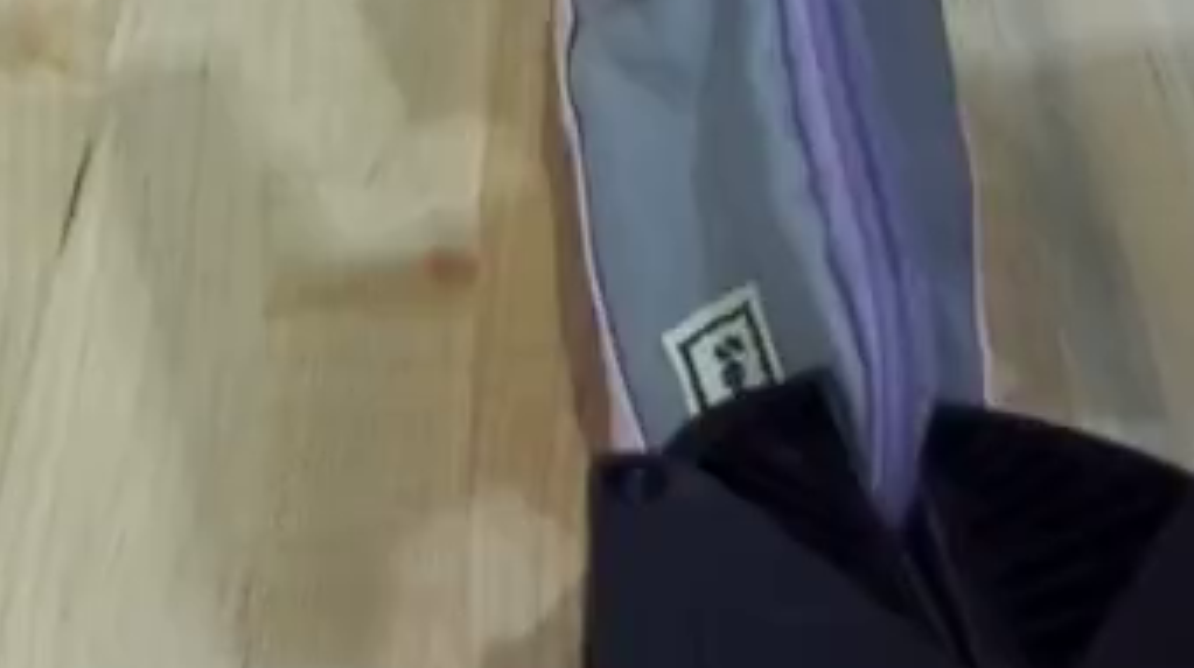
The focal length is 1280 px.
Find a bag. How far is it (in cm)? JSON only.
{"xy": [772, 152], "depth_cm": 20.4}
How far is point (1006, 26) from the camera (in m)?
0.347
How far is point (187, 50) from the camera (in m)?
0.309
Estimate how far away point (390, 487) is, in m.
0.262
